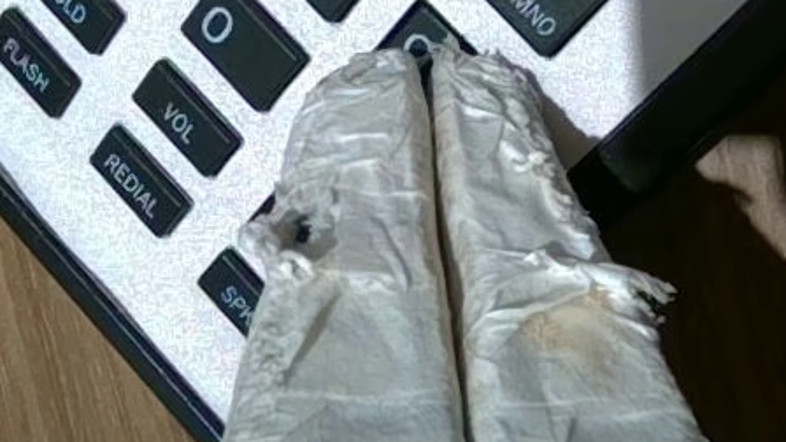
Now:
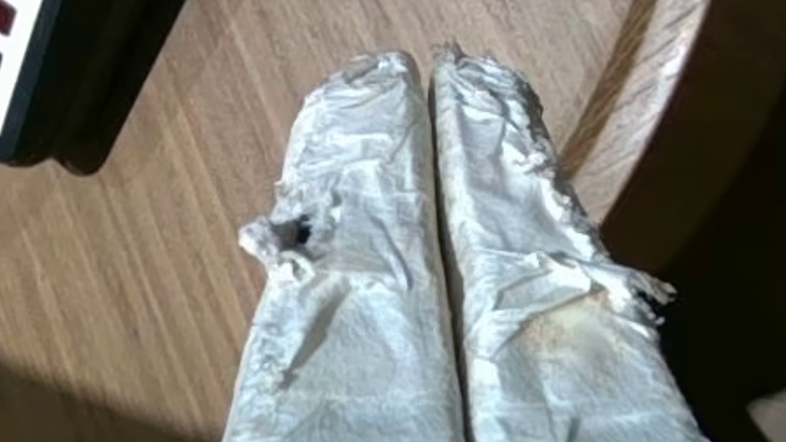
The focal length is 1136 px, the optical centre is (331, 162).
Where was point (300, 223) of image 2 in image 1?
on the gripper
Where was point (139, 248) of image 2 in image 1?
out of view
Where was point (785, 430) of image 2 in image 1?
out of view
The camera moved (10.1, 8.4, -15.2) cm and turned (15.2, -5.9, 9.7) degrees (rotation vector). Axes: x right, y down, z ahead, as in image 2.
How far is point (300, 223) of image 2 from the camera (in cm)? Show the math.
Match in image 1: it moves with the camera, so can't triangulate
Estimated depth: about 9.8 cm
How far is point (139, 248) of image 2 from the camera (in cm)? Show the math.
Match in image 1: out of view, so can't triangulate
Estimated depth: about 30.7 cm
